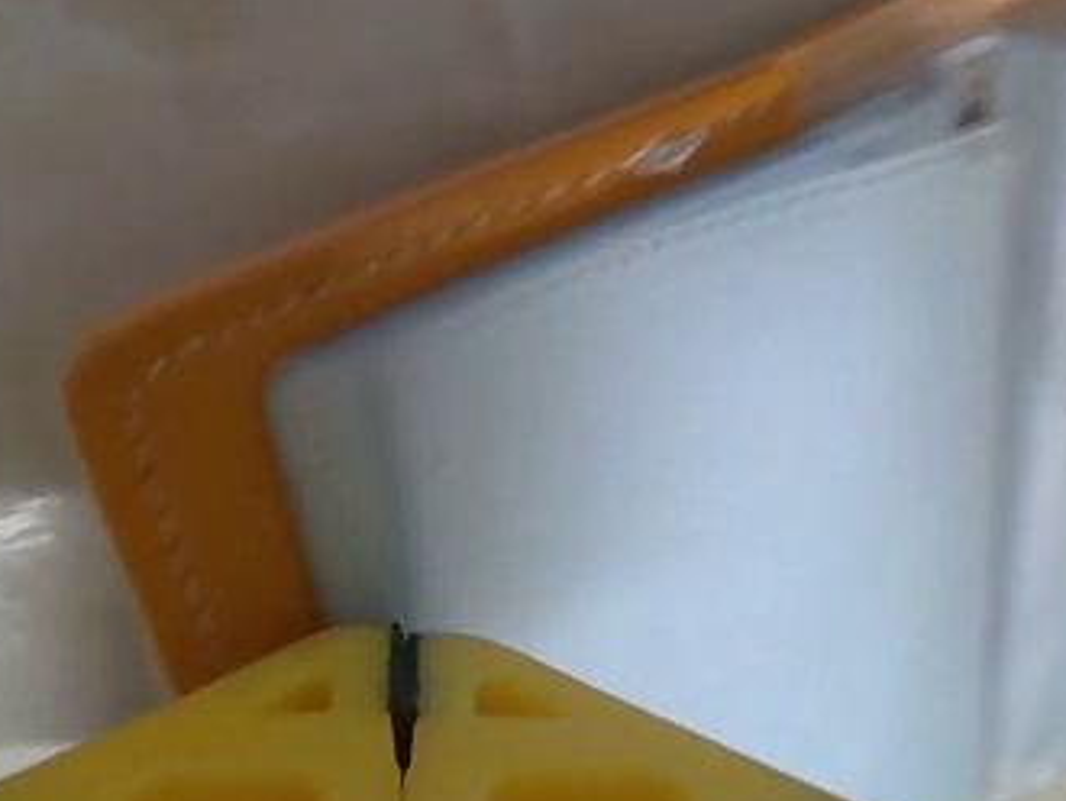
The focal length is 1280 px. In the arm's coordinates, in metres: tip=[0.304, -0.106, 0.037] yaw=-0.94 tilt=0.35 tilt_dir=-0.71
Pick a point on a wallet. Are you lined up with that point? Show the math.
Wallet: at (909, 402)
Where the gripper would land: (317, 523)
Gap right in the picture ≈ 0.049 m
Gap up in the picture ≈ 0.011 m
Picture right, in the arm's axes = (cos(yaw), sin(yaw)) = (cos(-0.94), sin(-0.94)) = (0.590, -0.808)
Picture up, in the arm's axes = (-sin(yaw), cos(yaw)) = (0.808, 0.590)
Move = gap right × picture right + gap up × picture up = 0.049 × (0.590, -0.808) + 0.011 × (0.808, 0.590) = (0.038, -0.033) m
Target = tip + move = (0.304, -0.106) + (0.038, -0.033) = (0.342, -0.139) m
Distance to move = √(0.038² + (-0.033)²) = 0.050 m
Lined up (within 0.02 m)? 0.050 ≥ 0.02, so no
